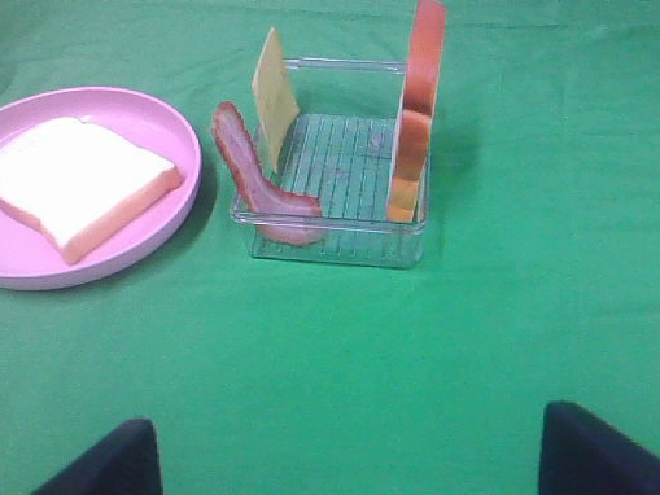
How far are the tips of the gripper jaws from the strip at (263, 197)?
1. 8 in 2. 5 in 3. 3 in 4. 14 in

4

